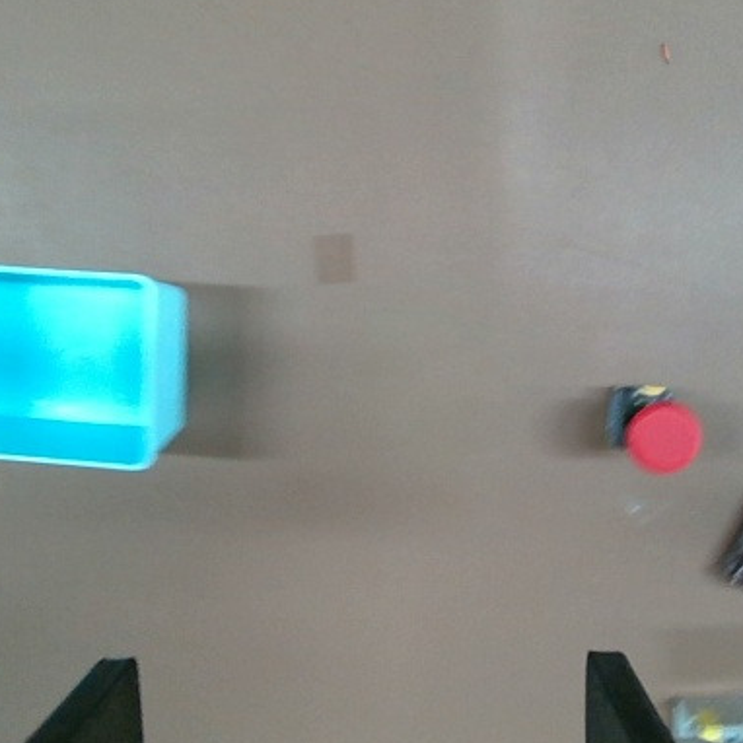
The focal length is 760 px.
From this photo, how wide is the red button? My estimate is 3.9 cm.
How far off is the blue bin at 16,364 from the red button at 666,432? It comes to 40.0 cm.
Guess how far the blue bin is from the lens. Estimated at 48.2 cm.
